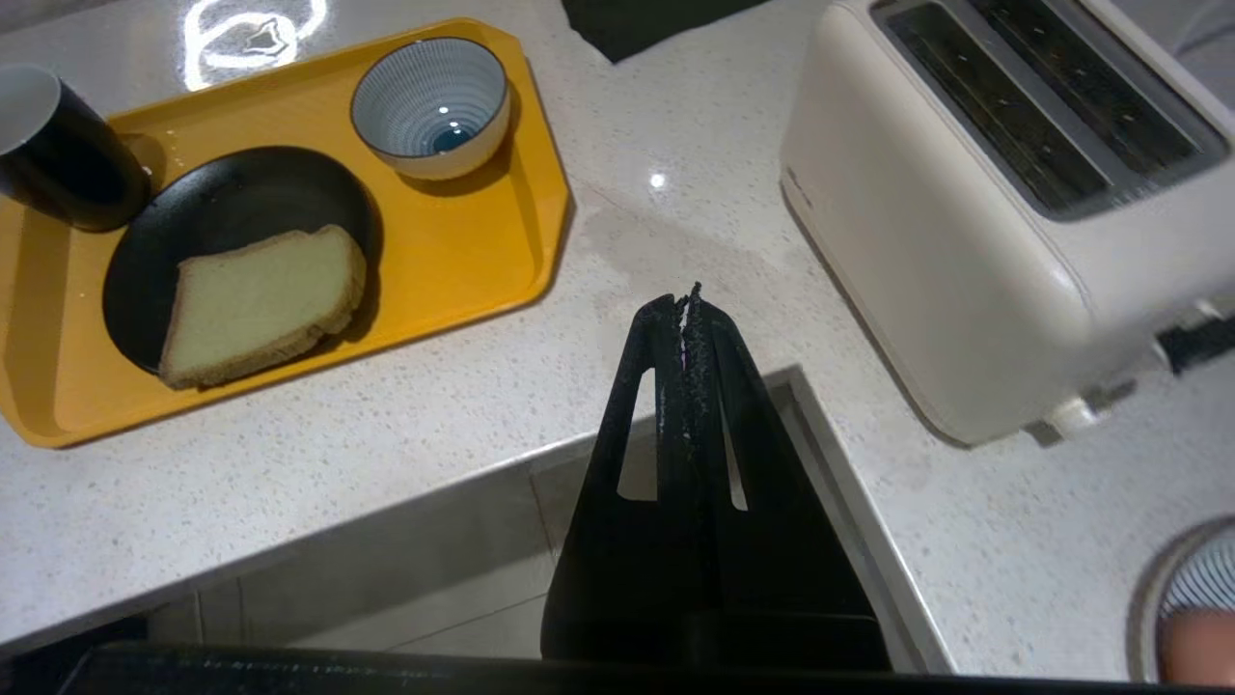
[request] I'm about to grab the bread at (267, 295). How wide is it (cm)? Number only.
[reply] 13.4
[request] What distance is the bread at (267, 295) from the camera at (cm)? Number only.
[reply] 41.8
